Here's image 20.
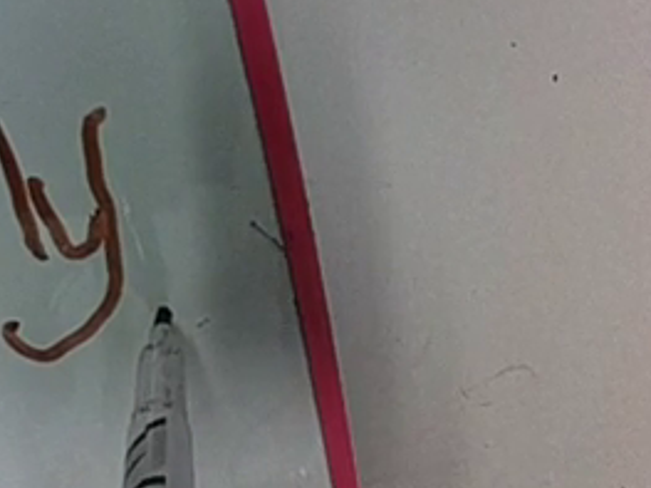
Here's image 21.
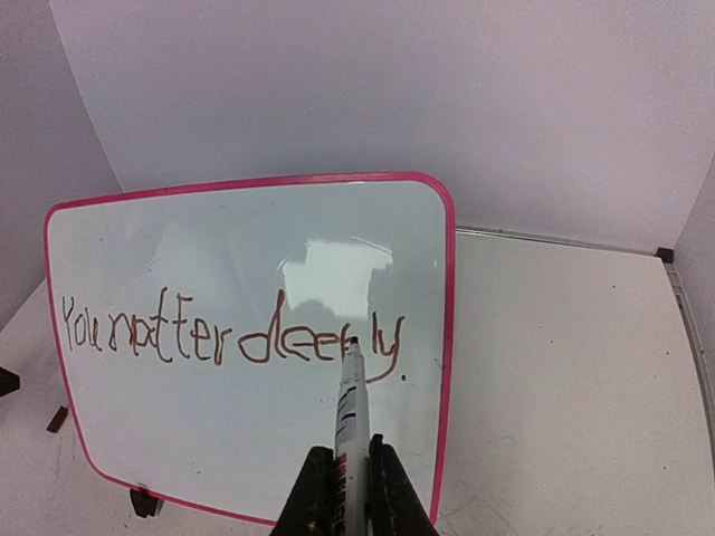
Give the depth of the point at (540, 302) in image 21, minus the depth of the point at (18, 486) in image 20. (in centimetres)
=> 27.9 centimetres
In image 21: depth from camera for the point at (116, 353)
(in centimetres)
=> 27.9 centimetres
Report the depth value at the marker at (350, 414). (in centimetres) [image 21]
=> 10.8 centimetres
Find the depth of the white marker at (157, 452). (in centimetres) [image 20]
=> 11.6 centimetres
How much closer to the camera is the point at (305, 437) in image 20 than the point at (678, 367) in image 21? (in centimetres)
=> 15.8 centimetres
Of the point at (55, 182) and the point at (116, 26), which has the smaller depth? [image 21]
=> The point at (116, 26)
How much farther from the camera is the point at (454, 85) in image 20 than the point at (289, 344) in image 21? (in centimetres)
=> 10.7 centimetres
